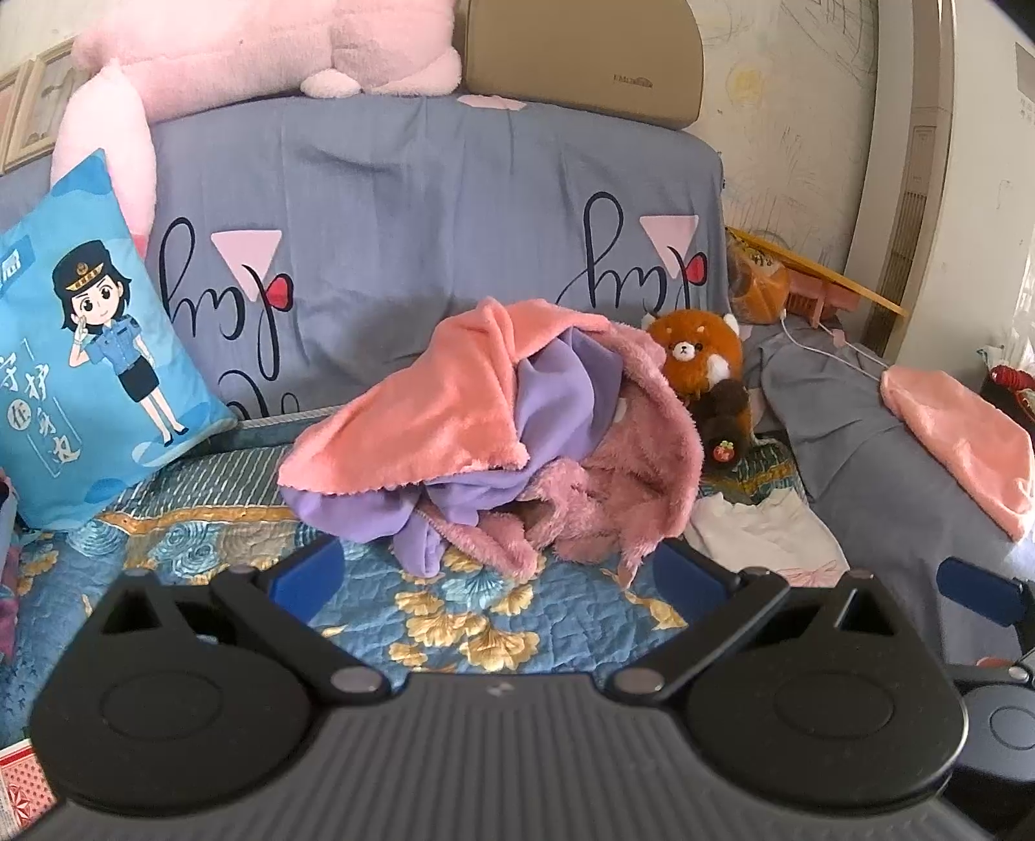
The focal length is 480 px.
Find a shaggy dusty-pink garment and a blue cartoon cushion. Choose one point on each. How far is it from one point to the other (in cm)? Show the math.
Shaggy dusty-pink garment: pixel (631, 497), depth ≈ 47.1 cm
Blue cartoon cushion: pixel (102, 393), depth ≈ 41.4 cm
Offset in the image plane ≈ 60.2 cm
Depth offset = 47.1 - 41.4 = 5.7 cm
Distance = √(offset in the image plane² + depth offset²) = √(60.2² + 5.7²) = 60.5 cm
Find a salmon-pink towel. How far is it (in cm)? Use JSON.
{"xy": [440, 416], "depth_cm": 44.4}
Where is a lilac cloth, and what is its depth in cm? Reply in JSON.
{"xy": [566, 401], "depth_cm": 44.0}
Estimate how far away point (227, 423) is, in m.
0.570
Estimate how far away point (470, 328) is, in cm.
51.2
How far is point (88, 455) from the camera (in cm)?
40.4
